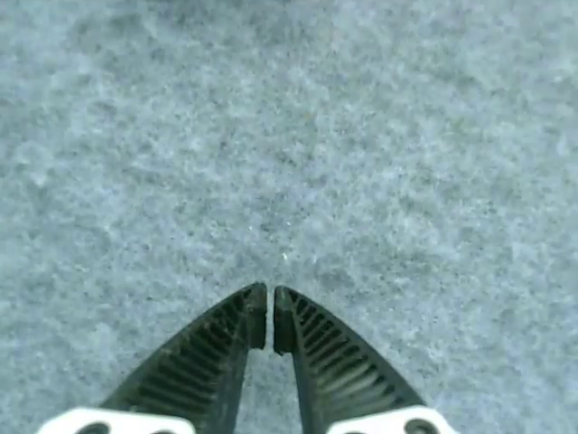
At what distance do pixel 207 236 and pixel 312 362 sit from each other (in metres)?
0.062

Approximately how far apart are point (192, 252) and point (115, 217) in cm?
2.9

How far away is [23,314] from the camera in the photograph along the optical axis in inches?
5.19

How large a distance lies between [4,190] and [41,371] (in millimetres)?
61

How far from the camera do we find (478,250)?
5.51 inches

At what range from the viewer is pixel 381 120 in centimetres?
14.5

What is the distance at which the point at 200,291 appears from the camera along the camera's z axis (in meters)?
0.134

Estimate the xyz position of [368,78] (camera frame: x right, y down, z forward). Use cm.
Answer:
(2.5, -5.0, 14.7)

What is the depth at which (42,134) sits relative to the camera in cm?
14.0

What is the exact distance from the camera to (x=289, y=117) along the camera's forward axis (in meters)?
0.144

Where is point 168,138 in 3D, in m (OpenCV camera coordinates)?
(-0.045, -0.027, 0.142)

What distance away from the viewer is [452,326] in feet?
0.447

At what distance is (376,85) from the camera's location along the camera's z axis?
147 millimetres

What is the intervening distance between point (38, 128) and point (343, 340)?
0.407ft

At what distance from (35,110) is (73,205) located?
0.120ft

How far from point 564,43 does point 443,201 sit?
7.8 cm

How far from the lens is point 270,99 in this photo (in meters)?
0.145

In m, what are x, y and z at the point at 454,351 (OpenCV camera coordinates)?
(0.051, 0.044, 0.135)
